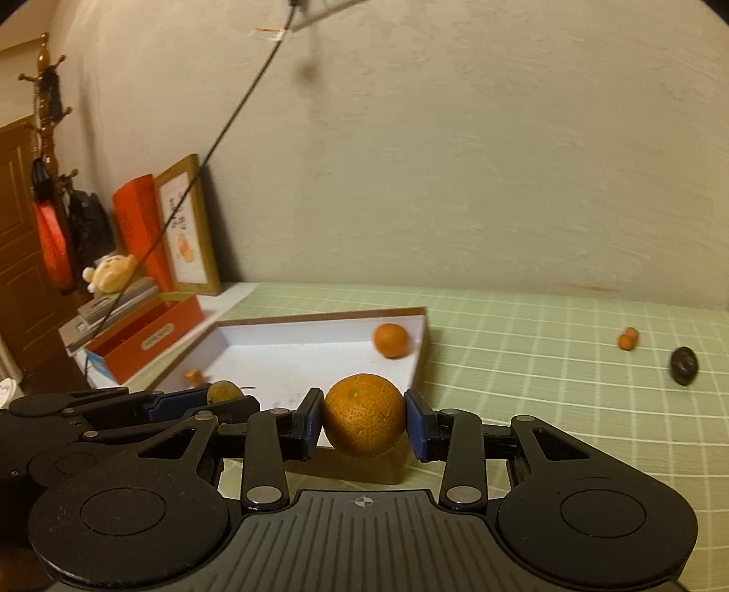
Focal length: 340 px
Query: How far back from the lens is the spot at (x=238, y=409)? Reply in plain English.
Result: Measured from the camera, the spot at (x=238, y=409) is 7.2 in away.
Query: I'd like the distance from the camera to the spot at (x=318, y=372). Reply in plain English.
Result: In this image, the depth of the spot at (x=318, y=372) is roughly 15.9 in.
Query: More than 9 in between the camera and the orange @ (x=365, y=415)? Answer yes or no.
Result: no
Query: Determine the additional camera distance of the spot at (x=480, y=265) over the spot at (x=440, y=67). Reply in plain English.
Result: The front-to-back separation from the spot at (x=440, y=67) back to the spot at (x=480, y=265) is 5.0 in.
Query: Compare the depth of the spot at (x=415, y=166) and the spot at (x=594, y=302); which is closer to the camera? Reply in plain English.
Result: Measured from the camera, the closer of the spot at (x=415, y=166) and the spot at (x=594, y=302) is the spot at (x=594, y=302).
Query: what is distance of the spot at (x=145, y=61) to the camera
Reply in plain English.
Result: The spot at (x=145, y=61) is at a depth of 24.7 in.
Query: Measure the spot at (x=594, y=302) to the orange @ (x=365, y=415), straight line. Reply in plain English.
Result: The distance separating the spot at (x=594, y=302) and the orange @ (x=365, y=415) is roughly 16.4 in.
